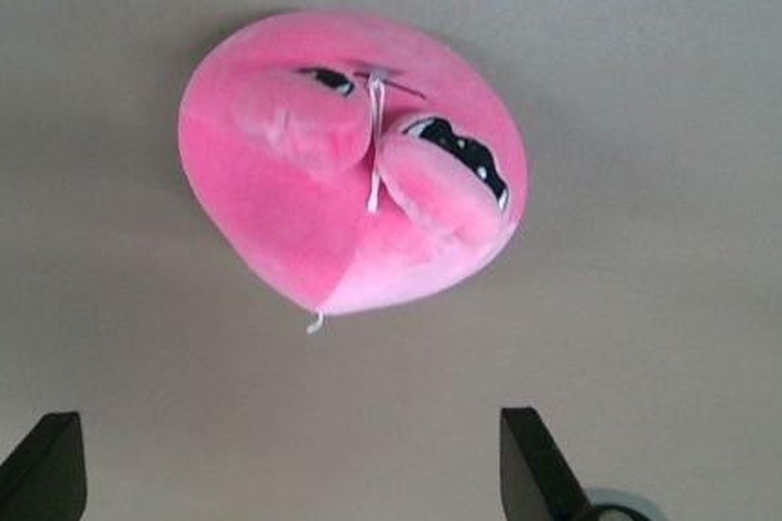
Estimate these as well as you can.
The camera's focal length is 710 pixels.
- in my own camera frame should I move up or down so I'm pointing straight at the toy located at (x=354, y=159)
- Up
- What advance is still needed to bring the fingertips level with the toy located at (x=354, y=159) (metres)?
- 0.113 meters
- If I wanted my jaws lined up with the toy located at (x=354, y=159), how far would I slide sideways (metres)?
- 0.018 meters right
